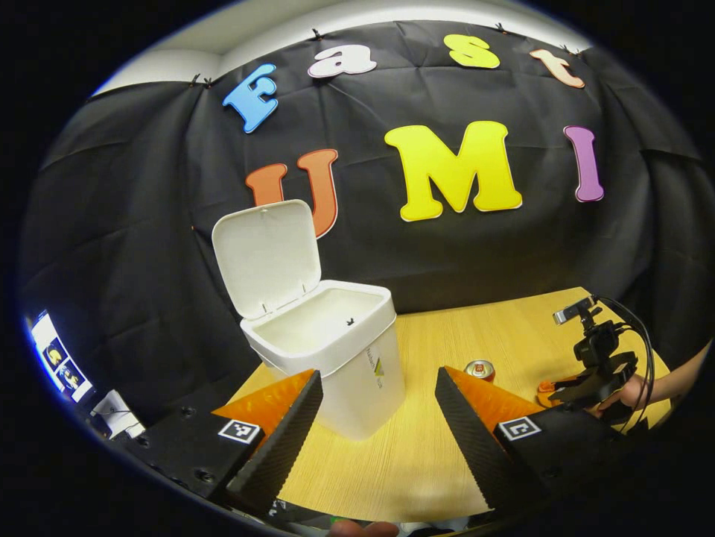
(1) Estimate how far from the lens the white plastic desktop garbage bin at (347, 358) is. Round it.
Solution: 0.27 metres.
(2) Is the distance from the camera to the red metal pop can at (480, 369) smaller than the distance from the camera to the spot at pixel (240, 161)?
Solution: Yes.
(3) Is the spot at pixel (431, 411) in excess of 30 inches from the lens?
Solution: No.
